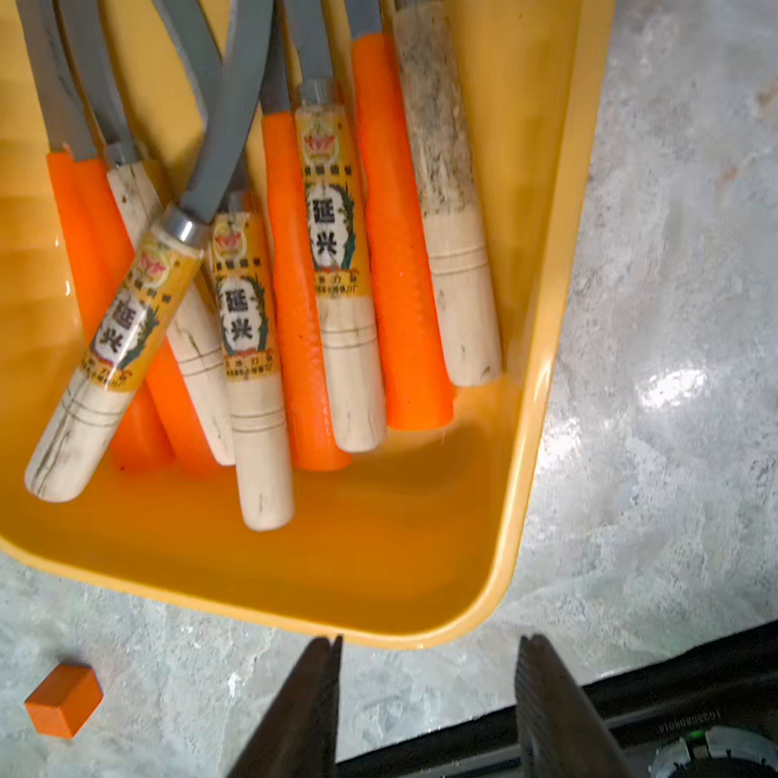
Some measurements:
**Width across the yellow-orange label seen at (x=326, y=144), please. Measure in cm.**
2.1 centimetres

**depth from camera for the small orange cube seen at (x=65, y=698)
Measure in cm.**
34.4 centimetres

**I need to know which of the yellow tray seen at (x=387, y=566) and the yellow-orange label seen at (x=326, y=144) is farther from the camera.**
The yellow tray

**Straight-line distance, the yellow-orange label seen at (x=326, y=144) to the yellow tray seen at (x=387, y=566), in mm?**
162 millimetres

